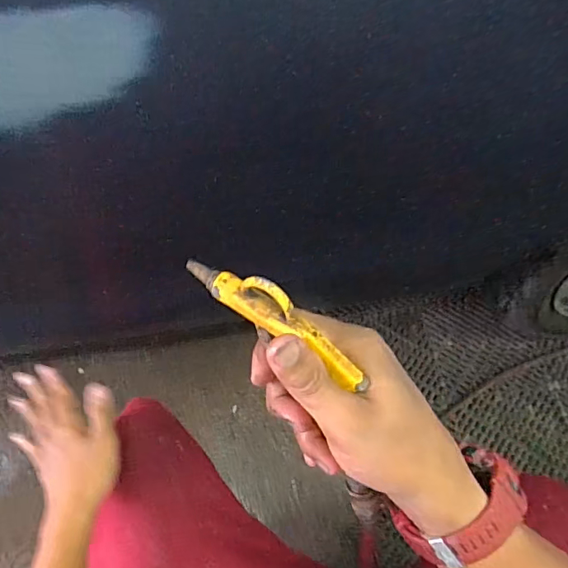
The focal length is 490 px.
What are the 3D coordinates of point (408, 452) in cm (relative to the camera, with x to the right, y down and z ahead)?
(6.5, 9.4, 26.6)

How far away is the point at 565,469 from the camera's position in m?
0.915

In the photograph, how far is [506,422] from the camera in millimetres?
954

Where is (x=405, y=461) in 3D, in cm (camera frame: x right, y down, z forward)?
(6.3, 9.8, 26.4)

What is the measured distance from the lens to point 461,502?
276 mm

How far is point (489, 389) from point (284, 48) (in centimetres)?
70.2

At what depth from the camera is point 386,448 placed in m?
0.258

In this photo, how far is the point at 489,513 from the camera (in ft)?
0.923

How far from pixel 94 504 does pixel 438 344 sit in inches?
28.78

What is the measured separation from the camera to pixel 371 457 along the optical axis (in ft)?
0.837

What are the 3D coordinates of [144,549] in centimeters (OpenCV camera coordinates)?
(-15.4, 29.6, 48.3)

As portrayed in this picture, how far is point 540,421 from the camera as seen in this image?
0.964m

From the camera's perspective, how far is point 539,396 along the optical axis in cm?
98.3

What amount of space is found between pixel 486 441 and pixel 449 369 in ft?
0.474

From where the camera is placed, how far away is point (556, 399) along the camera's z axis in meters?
0.983
